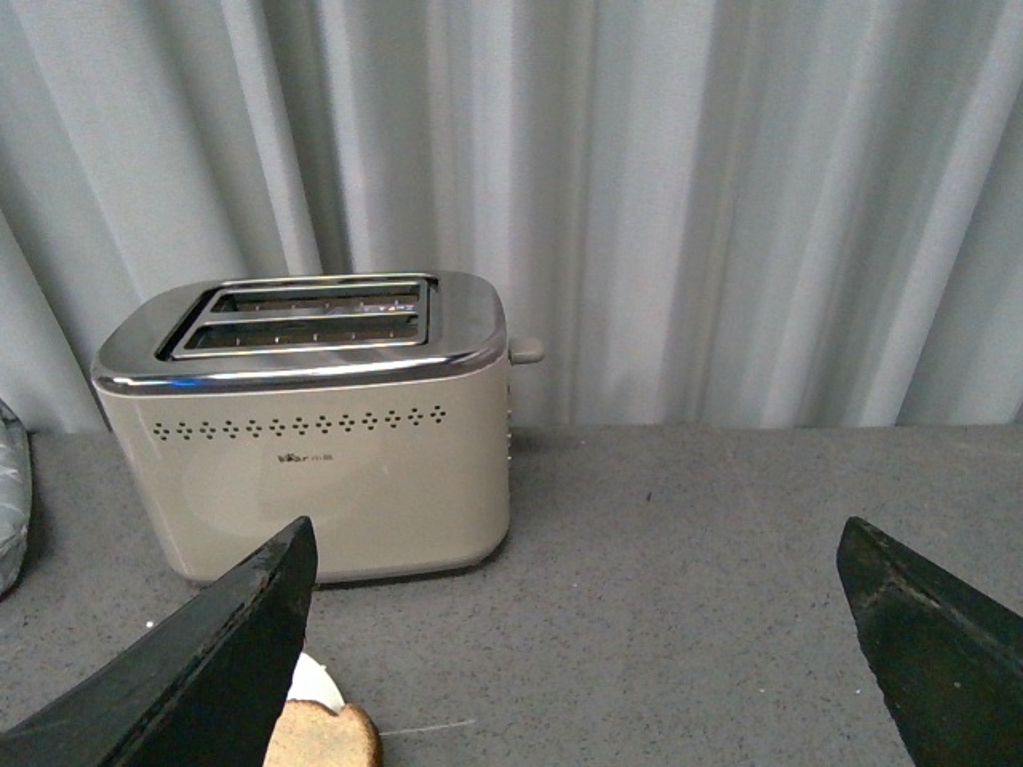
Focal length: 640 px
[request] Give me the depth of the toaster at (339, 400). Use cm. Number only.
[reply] 36.2
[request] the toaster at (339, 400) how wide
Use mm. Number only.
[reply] 233
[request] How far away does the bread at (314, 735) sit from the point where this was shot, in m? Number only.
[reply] 0.329
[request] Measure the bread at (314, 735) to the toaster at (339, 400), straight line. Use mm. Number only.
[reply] 178
